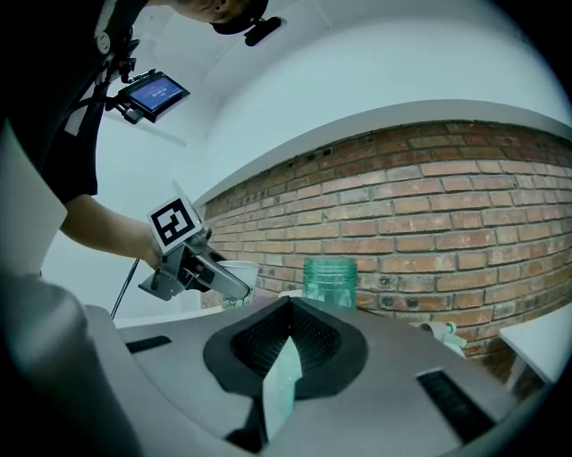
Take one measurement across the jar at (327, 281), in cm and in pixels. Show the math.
Actual span ≈ 5.6 cm
Edge pixels: (303, 280), (356, 283)
Span in pixels = √((356 - 303)² + (283 - 280)²) = 53 px
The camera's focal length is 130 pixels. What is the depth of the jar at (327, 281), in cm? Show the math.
Depth = focal length × actual span / span in pixels = 130 × 5.6 / 53 = 13.7 cm
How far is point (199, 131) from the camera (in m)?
1.21
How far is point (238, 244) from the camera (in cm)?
77.8
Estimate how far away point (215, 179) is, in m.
0.80
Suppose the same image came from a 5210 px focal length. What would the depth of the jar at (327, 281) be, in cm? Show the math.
Depth = focal length × actual span / span in pixels = 5210 × 5.6 / 53 = 550.5 cm
